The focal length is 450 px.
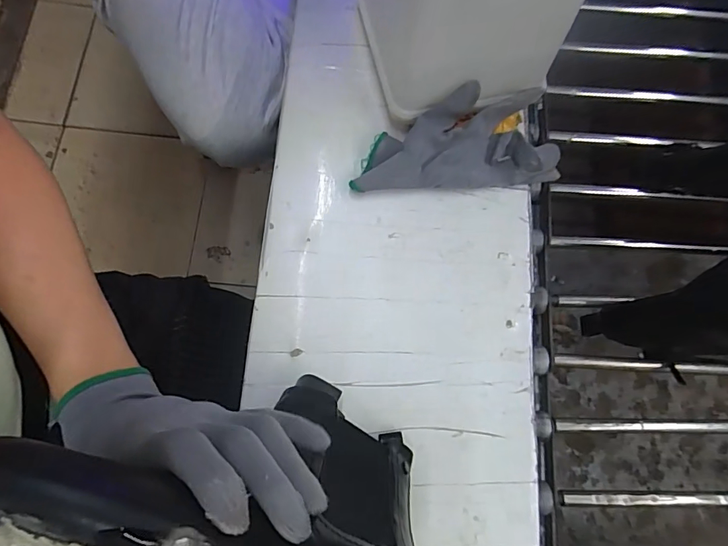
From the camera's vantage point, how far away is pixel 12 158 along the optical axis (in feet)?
0.931

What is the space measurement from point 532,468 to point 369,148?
11.61 inches

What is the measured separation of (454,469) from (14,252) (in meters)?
0.330

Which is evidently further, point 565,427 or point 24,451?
point 565,427

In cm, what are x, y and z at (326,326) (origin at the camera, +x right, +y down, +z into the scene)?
(-3.0, 4.4, 36.5)

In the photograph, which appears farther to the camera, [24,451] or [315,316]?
[315,316]

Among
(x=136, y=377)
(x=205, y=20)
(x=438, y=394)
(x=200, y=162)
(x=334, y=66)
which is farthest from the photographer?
(x=200, y=162)

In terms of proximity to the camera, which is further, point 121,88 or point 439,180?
point 121,88

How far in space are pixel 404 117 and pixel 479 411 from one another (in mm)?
254

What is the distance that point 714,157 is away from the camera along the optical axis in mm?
427

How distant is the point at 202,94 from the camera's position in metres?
0.512

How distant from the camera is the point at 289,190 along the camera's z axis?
0.396m

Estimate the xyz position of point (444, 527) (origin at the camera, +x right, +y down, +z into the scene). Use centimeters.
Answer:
(6.0, 18.8, 33.3)

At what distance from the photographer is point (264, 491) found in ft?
0.637

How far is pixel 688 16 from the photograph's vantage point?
559 millimetres

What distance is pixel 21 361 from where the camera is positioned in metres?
0.276

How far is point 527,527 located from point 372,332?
186 mm

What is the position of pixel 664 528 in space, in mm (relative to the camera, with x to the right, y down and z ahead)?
(354, 301, 531)

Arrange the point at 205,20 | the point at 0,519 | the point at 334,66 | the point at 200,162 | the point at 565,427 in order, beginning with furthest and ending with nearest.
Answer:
the point at 200,162
the point at 205,20
the point at 334,66
the point at 565,427
the point at 0,519

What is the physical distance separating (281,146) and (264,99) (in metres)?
0.135

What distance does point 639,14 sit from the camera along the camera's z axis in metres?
0.554

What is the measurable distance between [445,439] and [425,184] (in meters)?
0.211

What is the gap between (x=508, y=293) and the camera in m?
0.383
